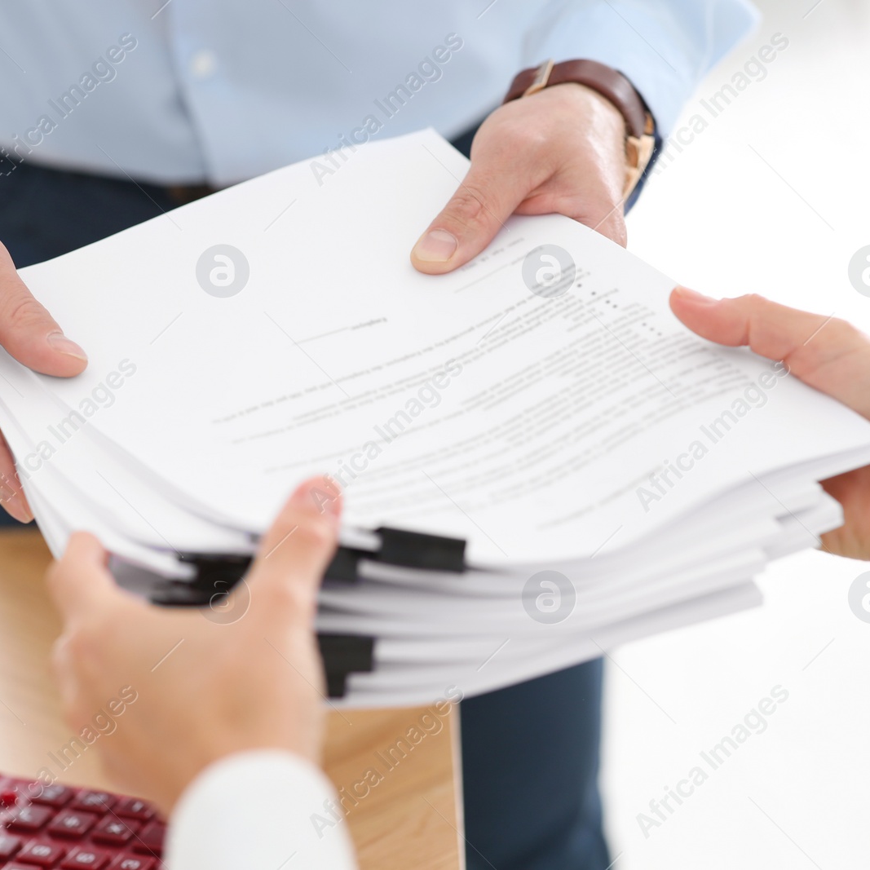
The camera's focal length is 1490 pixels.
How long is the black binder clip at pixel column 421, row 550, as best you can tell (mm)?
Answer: 26 millimeters
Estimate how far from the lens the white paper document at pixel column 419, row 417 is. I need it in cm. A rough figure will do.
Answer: 55 centimeters
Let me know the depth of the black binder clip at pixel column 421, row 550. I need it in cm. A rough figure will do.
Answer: 48 centimeters
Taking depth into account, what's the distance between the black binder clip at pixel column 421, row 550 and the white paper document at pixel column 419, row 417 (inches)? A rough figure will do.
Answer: 3 inches
